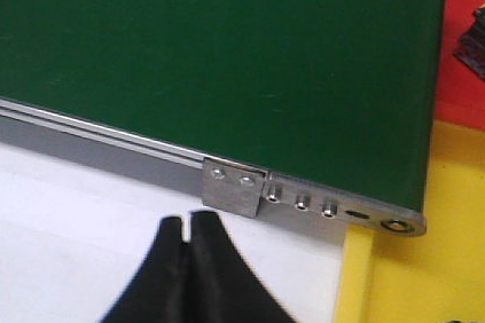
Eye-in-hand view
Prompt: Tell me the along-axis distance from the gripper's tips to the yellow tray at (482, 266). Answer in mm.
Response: About 171 mm.

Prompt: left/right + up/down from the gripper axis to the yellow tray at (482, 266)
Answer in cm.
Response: Right: 16.8 cm, then down: 12.9 cm.

